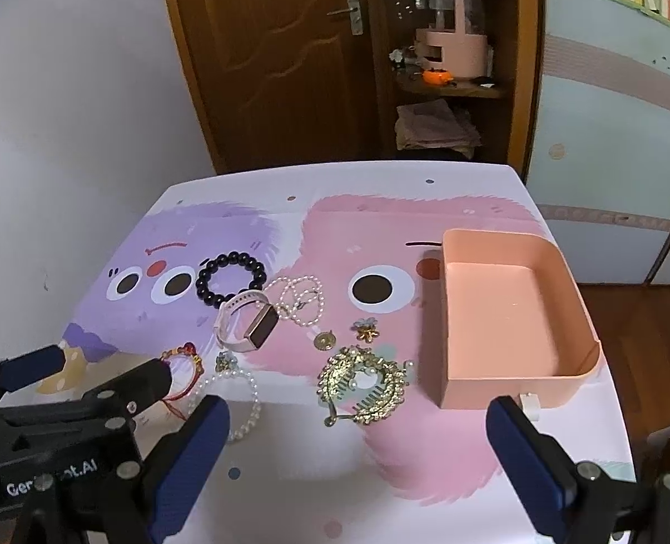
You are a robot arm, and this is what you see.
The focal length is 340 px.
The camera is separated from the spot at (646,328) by 91 cm.
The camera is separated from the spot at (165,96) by 121 cm.
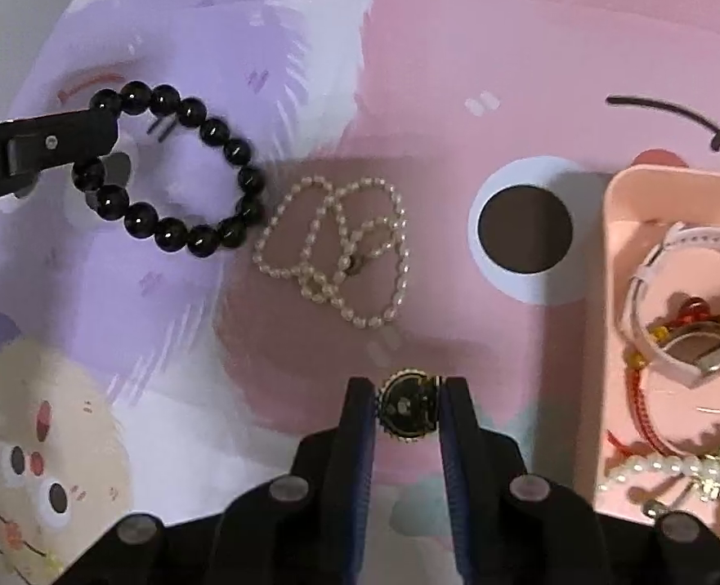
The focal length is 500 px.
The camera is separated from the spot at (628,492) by 16 cm.
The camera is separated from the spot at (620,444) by 17 cm.
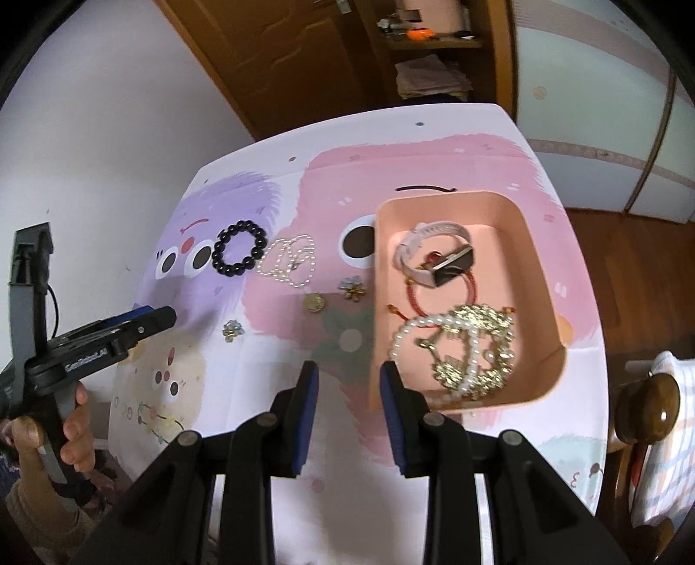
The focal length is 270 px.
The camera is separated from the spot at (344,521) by 16 cm.
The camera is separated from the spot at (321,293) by 26 cm.
